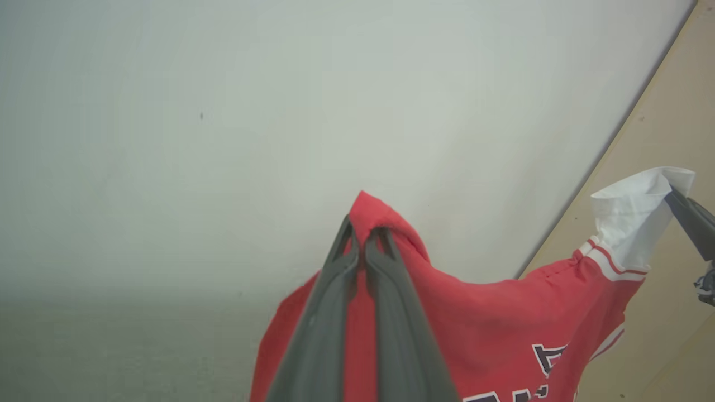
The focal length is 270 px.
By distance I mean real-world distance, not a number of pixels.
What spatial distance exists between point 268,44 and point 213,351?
40.0 cm

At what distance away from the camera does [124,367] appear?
0.287m

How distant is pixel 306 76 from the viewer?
0.375 meters

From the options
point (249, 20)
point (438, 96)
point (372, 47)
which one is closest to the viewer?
point (249, 20)

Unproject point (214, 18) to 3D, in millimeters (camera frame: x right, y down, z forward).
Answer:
(-175, -240, 320)

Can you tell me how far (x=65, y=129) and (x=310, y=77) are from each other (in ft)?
1.010

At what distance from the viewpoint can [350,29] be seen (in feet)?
1.230

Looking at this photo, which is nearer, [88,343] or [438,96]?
[88,343]

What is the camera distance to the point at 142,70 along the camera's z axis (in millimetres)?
310

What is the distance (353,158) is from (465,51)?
0.258 metres

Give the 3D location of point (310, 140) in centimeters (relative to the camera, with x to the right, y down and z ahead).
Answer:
(-7.1, -11.0, 40.6)

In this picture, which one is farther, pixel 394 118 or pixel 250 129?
pixel 394 118

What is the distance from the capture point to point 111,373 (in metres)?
0.274

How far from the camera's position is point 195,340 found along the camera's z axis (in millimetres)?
322

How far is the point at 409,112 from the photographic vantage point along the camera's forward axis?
0.445 m

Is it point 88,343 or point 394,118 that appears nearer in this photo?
point 88,343

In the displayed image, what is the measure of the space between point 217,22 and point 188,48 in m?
0.048

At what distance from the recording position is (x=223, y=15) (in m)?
0.322

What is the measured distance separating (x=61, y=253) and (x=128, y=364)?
0.595 ft

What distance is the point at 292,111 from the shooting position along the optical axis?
383mm

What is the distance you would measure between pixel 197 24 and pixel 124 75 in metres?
0.106

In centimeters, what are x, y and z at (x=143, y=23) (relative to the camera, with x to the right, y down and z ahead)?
(-24.8, -22.1, 29.5)

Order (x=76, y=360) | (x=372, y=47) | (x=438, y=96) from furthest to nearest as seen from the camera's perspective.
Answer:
1. (x=438, y=96)
2. (x=372, y=47)
3. (x=76, y=360)
